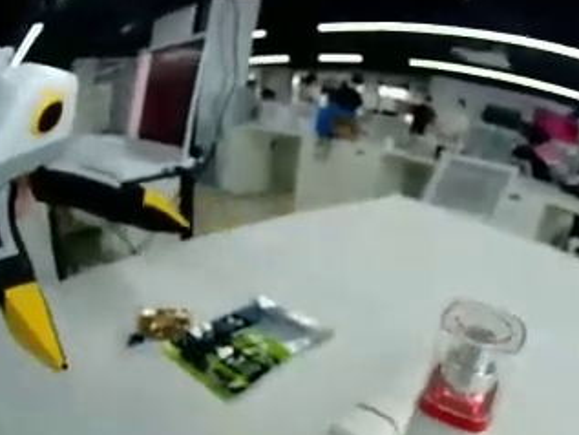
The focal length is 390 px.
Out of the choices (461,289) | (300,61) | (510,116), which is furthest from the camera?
(300,61)

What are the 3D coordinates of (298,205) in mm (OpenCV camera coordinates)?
(71, -94, 3087)

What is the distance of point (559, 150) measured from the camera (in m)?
3.608

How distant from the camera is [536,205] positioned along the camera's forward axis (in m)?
1.961

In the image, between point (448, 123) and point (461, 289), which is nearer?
point (461, 289)

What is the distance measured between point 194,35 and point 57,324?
0.539m

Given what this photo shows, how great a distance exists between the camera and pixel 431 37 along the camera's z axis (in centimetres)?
425.5

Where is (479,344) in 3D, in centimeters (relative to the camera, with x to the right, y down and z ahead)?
(7.8, 5.0, 13.9)

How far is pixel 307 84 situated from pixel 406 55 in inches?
50.80

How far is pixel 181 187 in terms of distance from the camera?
0.876m

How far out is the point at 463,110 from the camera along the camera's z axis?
13.949 ft

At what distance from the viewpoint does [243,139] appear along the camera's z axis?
3.590m

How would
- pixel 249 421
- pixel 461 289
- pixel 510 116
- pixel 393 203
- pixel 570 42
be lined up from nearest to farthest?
1. pixel 249 421
2. pixel 461 289
3. pixel 393 203
4. pixel 570 42
5. pixel 510 116

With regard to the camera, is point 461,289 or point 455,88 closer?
point 461,289

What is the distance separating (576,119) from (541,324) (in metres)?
4.339

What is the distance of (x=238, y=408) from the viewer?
0.991 ft

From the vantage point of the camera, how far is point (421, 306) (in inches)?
19.63

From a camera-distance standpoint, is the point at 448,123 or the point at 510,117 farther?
the point at 448,123

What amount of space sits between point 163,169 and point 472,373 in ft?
2.090

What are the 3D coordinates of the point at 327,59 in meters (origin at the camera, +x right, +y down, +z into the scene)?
(0.395, -2.098, 4.796)

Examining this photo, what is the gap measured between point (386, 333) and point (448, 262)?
0.310 meters

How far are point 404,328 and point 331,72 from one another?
4.856m

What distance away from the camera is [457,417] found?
142mm
